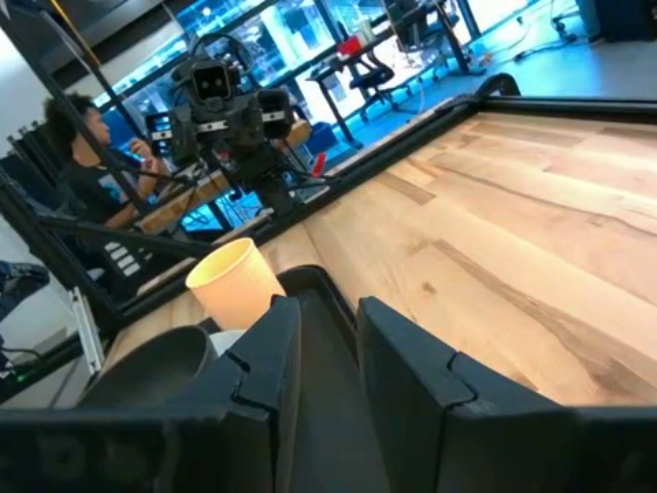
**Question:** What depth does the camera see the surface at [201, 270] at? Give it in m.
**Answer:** 0.498 m

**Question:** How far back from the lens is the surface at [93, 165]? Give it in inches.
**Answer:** 82.4 in

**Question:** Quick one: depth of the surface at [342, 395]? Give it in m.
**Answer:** 0.342 m

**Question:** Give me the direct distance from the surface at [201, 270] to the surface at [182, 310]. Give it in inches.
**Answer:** 9.5 in

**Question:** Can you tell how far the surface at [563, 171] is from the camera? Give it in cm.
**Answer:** 47.6 cm

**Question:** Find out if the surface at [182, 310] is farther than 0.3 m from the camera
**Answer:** Yes

